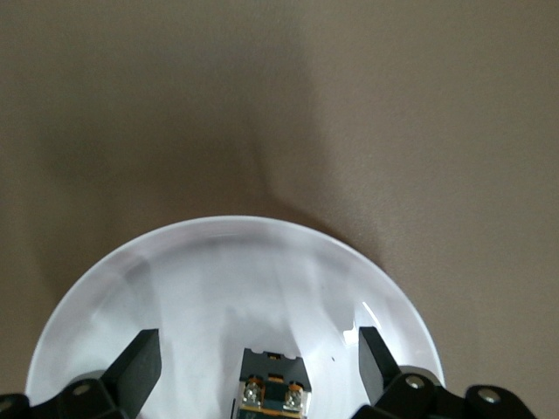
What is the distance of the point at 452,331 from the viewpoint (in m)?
0.164

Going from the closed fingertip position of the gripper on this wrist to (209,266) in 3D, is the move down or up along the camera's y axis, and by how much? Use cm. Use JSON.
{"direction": "up", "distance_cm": 3.5}

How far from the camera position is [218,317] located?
0.155 metres

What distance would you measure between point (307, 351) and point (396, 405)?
0.069 m

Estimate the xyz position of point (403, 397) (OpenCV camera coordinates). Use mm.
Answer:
(35, 54, 97)

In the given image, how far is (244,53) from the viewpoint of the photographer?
0.148m

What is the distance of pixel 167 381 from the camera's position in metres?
0.157

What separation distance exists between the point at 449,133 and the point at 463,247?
0.176ft

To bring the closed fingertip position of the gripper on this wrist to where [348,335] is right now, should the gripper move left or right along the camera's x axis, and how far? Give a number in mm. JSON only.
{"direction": "right", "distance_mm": 42}

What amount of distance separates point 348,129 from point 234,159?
5.3cm

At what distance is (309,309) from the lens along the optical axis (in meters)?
0.154

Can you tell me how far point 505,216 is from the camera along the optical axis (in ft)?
0.518

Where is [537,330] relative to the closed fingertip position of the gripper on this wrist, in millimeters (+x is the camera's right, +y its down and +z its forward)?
(137, -1, 1)

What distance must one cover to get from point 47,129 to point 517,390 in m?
0.257

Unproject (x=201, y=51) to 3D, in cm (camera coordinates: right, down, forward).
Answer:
(-3.5, -7.0, 14.7)

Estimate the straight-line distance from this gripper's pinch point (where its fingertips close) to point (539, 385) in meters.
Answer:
0.143

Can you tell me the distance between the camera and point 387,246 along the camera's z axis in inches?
6.24

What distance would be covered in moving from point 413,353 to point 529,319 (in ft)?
0.208

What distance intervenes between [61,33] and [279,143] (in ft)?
0.346

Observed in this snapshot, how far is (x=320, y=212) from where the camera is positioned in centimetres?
15.6

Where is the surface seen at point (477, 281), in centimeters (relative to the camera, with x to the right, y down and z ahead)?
(9.4, 3.4, 16.1)

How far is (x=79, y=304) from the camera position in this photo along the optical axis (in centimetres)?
14.5
